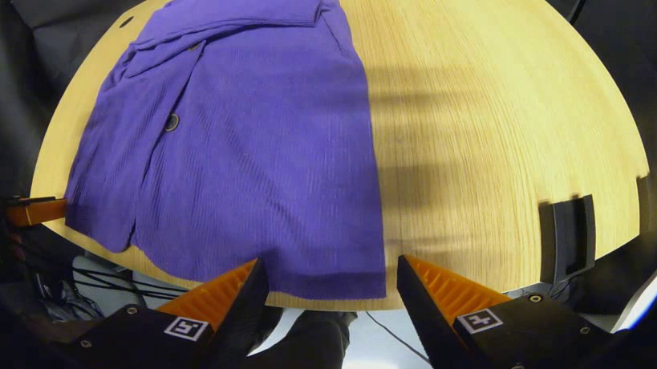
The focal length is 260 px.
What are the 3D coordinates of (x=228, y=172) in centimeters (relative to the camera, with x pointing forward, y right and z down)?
(20.6, -8.4, -1.0)

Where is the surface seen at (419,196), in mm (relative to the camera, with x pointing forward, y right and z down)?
(187, 69, 12)

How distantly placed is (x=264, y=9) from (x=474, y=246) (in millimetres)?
379

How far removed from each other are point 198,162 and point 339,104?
140 mm

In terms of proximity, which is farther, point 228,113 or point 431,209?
point 228,113

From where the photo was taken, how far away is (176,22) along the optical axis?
0.285 m

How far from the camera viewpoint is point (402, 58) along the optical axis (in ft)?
0.720

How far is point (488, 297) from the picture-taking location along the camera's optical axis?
0.092 meters

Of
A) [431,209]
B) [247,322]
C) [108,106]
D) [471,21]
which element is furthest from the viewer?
[108,106]

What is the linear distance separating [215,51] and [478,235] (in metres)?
0.345

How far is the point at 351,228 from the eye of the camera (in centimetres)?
18.6

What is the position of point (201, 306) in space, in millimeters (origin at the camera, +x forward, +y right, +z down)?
(96, -57, 66)

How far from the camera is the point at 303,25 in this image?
0.238 metres

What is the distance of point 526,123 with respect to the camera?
0.600ft

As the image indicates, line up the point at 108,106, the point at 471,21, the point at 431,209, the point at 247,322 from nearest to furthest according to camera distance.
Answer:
1. the point at 247,322
2. the point at 431,209
3. the point at 471,21
4. the point at 108,106

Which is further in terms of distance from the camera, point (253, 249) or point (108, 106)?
point (108, 106)

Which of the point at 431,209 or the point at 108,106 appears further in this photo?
the point at 108,106

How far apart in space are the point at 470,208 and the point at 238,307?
17.3 centimetres

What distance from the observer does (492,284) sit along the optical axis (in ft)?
0.526

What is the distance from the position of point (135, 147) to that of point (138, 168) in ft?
0.096

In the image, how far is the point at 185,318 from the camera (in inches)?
3.07

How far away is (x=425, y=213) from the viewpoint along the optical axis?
18.3 cm

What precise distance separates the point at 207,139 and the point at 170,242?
11.4cm
